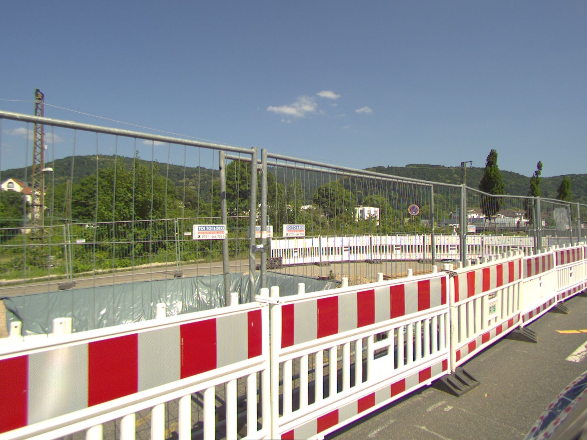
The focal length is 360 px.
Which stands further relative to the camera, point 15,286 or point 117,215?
point 117,215

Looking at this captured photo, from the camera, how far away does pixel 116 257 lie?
17.0 m

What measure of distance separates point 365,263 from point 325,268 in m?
2.18

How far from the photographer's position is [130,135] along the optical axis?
1.98m

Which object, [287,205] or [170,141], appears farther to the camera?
[287,205]

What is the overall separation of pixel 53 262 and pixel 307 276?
498 inches

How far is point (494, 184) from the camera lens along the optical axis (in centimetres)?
2396

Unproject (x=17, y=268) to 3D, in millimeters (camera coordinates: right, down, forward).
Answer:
(-12444, 2118, 15876)

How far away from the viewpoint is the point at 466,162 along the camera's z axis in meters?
48.3

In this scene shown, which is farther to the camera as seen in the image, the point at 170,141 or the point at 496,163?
the point at 496,163

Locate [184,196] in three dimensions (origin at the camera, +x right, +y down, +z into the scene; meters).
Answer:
(-0.69, -0.14, 2.26)

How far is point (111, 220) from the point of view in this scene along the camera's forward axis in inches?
659

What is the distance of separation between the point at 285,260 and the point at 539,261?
932 cm

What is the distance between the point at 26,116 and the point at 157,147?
632mm

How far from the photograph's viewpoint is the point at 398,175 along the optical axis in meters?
3.86

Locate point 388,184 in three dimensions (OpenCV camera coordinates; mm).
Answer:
(1080, -394, 4206)

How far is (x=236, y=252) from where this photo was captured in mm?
17812

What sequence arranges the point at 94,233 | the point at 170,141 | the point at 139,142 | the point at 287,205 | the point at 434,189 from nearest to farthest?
the point at 139,142 → the point at 170,141 → the point at 434,189 → the point at 94,233 → the point at 287,205

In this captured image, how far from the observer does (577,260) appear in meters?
7.48

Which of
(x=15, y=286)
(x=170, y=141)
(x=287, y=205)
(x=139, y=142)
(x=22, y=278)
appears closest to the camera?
(x=139, y=142)

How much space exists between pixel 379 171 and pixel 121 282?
10.7 metres

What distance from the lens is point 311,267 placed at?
13588 mm

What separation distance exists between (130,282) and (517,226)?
2067 centimetres
